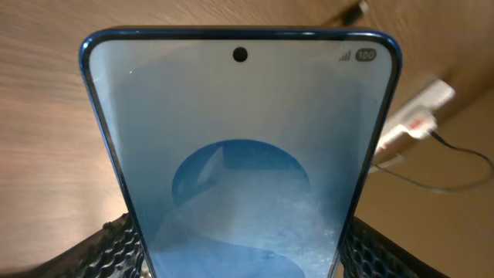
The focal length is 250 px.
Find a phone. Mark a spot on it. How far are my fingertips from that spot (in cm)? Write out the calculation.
Where the fingertips would meet: pixel (244, 228), depth ≈ 9.5 cm
Phone: pixel (241, 111), depth ≈ 6.5 cm
Ahead = object depth − fingertip depth = 6.5 − 9.5 = -3.0 cm
Right of the fingertips ≈ -0.1 cm
Down from the fingertips ≈ -4.1 cm
Straight-line distance = √(ahead² + right² + down²) = √((-3.0)² + (-0.1)² + (-4.1)²) = 5.1 cm
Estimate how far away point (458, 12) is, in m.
0.309
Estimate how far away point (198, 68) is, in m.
0.060
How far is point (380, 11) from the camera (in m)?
0.244
